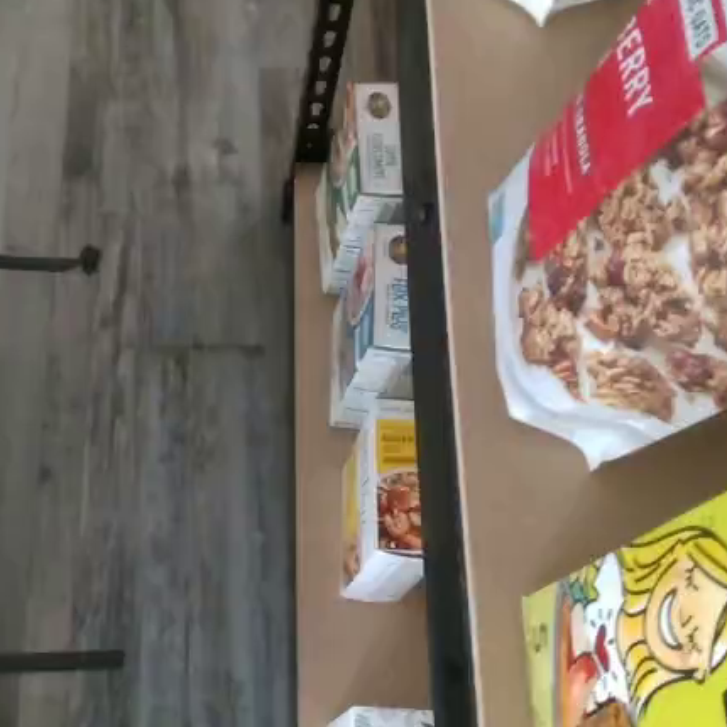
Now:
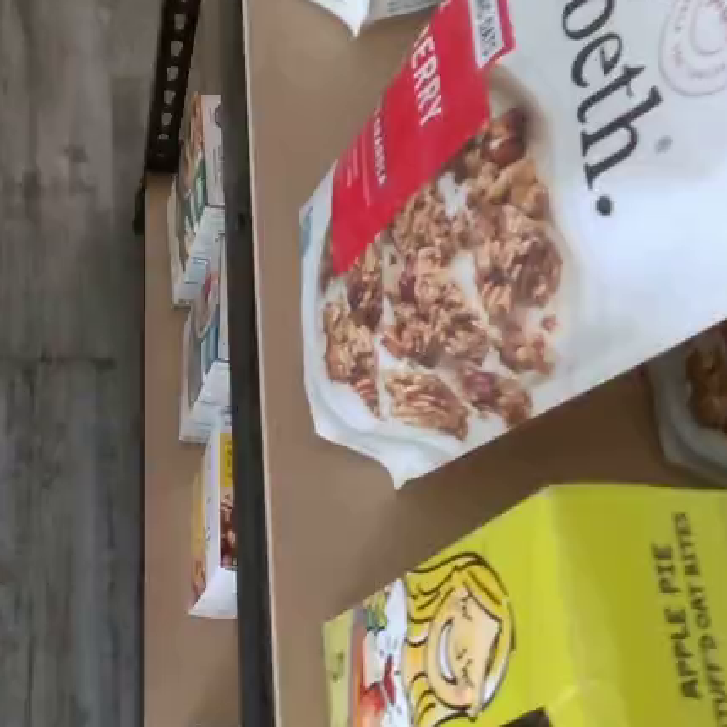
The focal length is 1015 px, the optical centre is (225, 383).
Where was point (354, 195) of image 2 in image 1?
[554, 182]
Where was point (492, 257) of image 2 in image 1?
[709, 242]
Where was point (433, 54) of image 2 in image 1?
[641, 46]
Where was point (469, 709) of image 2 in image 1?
[696, 672]
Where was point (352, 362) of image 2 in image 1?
[551, 346]
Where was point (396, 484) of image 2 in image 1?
[591, 465]
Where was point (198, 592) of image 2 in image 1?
[351, 574]
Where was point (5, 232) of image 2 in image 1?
[158, 224]
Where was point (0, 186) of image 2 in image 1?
[153, 180]
